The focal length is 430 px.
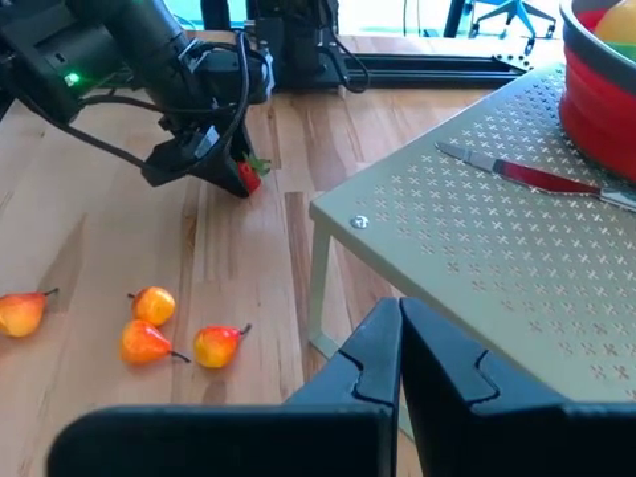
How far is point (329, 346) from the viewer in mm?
349

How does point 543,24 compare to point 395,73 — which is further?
point 543,24

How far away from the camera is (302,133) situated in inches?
21.66

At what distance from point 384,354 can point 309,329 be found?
282mm

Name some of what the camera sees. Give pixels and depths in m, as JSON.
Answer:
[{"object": "perforated stand", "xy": [620, 292], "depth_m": 0.208}]

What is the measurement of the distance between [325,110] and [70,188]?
1.035 feet

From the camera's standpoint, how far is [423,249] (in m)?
0.223

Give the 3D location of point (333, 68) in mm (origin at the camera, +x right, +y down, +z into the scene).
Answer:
(23, -243, 612)

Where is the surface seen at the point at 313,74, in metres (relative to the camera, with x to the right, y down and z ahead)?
(-0.005, -0.231, 0.607)

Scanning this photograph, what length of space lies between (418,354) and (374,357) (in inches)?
0.51

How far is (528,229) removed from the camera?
9.32 inches

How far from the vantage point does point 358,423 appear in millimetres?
34

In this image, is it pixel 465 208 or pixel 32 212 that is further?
pixel 32 212

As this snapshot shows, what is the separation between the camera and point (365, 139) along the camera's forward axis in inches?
21.58

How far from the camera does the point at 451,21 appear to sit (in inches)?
101.59

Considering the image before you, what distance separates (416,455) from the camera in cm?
29.7

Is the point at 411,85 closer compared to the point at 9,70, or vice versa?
the point at 9,70

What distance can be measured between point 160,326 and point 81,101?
18.0 cm
